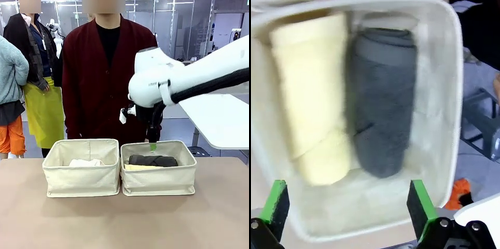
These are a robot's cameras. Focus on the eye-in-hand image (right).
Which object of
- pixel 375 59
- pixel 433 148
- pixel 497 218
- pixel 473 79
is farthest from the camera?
pixel 473 79

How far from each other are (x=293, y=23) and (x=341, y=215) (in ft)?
0.854

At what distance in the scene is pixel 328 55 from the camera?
207 millimetres

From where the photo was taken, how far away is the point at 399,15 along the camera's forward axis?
0.795 feet

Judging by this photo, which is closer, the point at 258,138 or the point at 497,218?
the point at 258,138

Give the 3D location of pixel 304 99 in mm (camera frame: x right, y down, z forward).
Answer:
(-75, -27, 221)

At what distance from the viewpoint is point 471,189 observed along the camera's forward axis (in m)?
1.830

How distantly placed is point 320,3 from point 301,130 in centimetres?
14.7

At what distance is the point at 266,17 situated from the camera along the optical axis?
14.2cm

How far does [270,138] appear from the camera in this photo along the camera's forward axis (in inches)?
8.91

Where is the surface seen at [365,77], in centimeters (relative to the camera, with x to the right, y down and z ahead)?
(-1.0, -5.2, 23.4)

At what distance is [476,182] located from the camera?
180.1 cm

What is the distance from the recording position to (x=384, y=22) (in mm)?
250

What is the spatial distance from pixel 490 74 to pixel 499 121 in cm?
44.9

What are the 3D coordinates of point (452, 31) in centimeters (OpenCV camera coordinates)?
(7.9, -9.2, 19.3)

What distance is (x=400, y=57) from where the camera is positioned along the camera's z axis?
220 millimetres

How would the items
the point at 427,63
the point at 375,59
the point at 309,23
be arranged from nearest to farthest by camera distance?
the point at 309,23 < the point at 375,59 < the point at 427,63

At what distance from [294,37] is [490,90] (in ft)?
5.148

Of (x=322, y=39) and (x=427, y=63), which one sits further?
(x=427, y=63)

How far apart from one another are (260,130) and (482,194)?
2206 millimetres

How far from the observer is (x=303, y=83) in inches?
8.32

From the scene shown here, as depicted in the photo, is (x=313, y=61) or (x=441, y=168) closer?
(x=313, y=61)

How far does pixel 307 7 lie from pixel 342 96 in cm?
11.9
